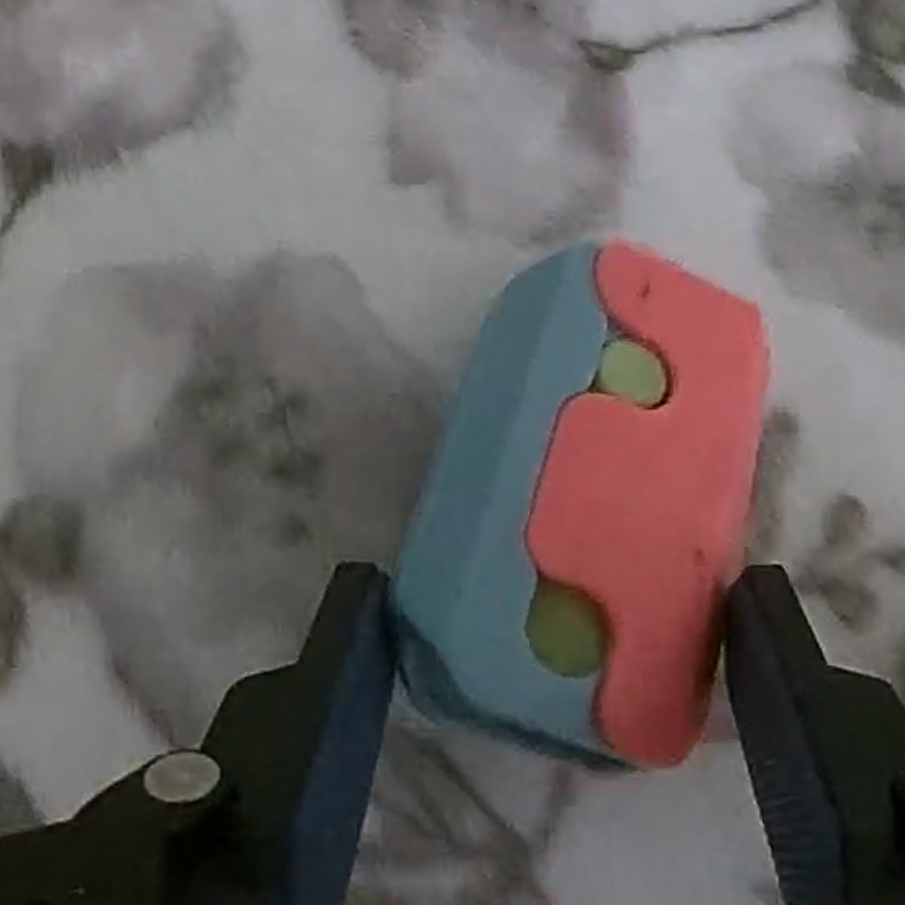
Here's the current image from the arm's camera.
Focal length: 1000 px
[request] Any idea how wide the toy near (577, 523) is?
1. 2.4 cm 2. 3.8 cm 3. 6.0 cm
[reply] 2
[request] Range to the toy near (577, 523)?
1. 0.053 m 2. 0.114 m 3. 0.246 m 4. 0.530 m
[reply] 2
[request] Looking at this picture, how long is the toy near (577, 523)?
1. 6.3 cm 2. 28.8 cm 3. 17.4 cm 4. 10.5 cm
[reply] 1
